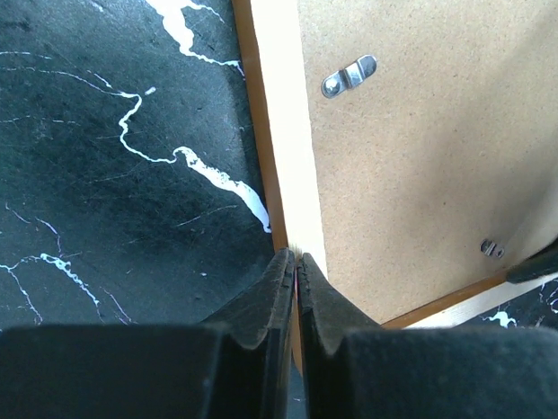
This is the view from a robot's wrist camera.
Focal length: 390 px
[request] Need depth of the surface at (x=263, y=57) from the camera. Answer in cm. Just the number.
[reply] 12.6
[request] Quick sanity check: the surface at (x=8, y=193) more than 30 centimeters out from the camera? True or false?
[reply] false
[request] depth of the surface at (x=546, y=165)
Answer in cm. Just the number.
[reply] 20.2
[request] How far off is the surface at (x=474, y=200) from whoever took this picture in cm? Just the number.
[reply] 19.0
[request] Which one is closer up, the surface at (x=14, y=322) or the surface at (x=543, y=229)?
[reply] surface at (x=14, y=322)
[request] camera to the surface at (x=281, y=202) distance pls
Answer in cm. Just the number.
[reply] 14.4
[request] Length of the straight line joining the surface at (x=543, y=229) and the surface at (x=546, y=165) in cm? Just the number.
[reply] 4.2
